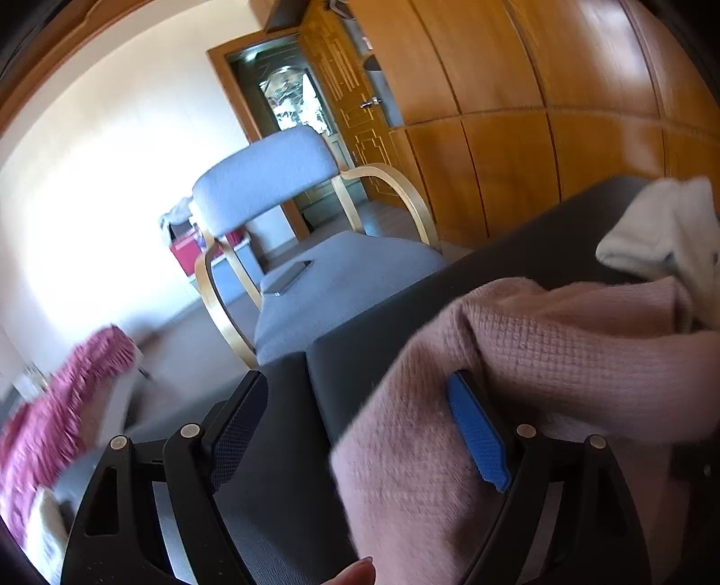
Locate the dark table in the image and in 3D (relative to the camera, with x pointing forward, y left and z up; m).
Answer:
[517,270], at (0.280, -0.186, 0.034)

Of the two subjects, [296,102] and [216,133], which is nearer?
[216,133]

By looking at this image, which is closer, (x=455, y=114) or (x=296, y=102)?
(x=455, y=114)

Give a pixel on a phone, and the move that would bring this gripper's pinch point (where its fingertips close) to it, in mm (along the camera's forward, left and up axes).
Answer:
(289, 277), offset (604, 181, 95)

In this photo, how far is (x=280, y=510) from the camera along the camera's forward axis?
6.61 inches

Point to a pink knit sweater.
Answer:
[562,355]

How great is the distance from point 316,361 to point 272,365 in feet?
0.213

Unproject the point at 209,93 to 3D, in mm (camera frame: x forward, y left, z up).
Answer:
(1536, 1179, 1655)

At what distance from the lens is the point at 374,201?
2.568 metres

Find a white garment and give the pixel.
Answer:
[661, 234]

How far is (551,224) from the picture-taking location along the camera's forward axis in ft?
1.050

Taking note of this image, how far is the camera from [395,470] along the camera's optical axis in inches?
3.72

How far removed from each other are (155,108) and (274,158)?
1.900 meters

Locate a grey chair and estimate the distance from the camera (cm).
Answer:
(271, 180), 71.7 cm

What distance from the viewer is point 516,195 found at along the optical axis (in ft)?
2.530

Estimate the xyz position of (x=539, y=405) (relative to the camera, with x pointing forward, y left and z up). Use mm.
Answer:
(89, -75, -43)

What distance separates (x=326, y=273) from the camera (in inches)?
26.45

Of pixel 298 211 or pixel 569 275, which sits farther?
pixel 298 211

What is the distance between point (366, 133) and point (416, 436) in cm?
215.8

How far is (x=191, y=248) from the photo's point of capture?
1.703m

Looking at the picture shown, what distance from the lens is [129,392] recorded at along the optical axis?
127.4 centimetres

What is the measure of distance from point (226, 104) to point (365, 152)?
49.29 inches
